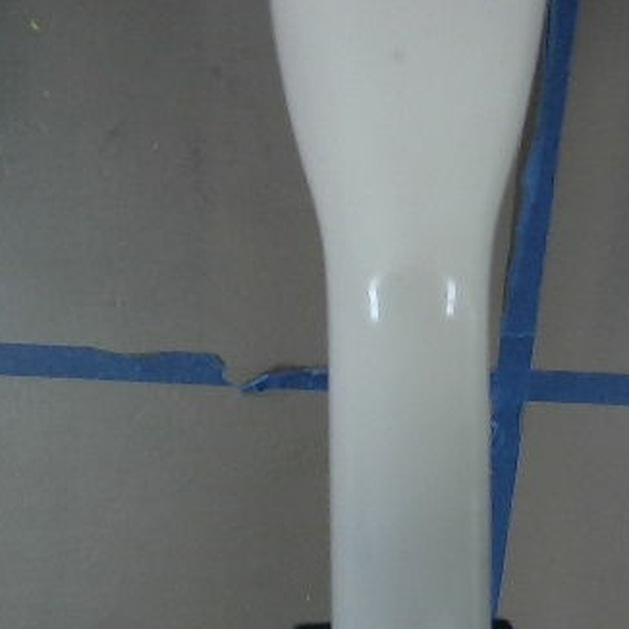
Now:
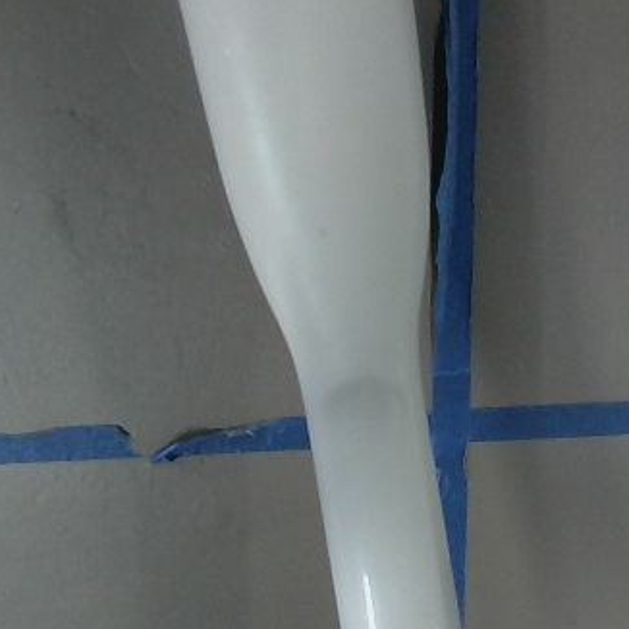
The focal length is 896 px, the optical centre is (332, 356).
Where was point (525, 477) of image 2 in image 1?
[573, 438]
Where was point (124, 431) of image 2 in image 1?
[221, 360]
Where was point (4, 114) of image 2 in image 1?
[157, 67]
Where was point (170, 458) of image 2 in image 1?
[259, 389]
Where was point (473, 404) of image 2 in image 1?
[534, 366]
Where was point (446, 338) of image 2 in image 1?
[516, 303]
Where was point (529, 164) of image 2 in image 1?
[606, 153]
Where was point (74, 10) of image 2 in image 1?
out of view
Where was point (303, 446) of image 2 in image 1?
hidden
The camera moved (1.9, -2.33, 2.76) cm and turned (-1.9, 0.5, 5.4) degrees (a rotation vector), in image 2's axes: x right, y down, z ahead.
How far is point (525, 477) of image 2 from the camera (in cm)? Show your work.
In image 1: (573, 438)
Lens distortion: small
Corrected for the turn = (573, 438) rotated by (1.9, -0.5, -5.4) degrees = (569, 385)
Parallax in y = 385 - 477 = -92 px
Pixels from centre = 385 - 356 = 29 px
Depth = (focal length * move down - pixels from centre * move ahead) / parallax = (896 * (-2.33) - 29 * 2.76) / (-92) = (-2087.68 - 80.04) / (-92) = -2167.72 / (-92) = 23.6 cm
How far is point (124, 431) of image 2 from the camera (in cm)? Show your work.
In image 1: (221, 360)
Lens distortion: small
Corrected for the turn = (221, 360) rotated by (1.9, -0.5, -5.4) degrees = (213, 341)
Parallax in y = 341 - 431 = -90 px
Pixels from centre = 341 - 356 = -15 px
Depth = (focal length * move down - pixels from centre * move ahead) / parallax = (896 * (-2.33) - (-15) * 2.76) / (-90) = (-2087.68 - (-41.4)) / (-90) = -2046.28 / (-90) = 22.7 cm
